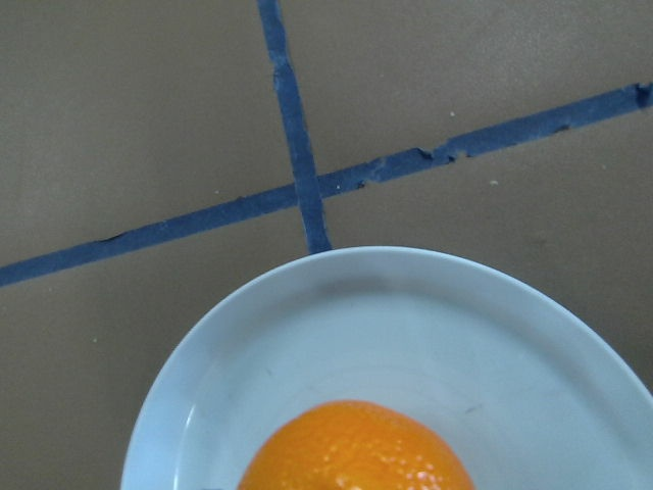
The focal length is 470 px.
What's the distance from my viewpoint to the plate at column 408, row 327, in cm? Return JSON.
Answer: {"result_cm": 17.3}
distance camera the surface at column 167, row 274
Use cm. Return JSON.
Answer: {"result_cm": 20.8}
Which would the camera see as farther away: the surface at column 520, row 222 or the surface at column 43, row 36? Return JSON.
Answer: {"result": "surface at column 43, row 36"}
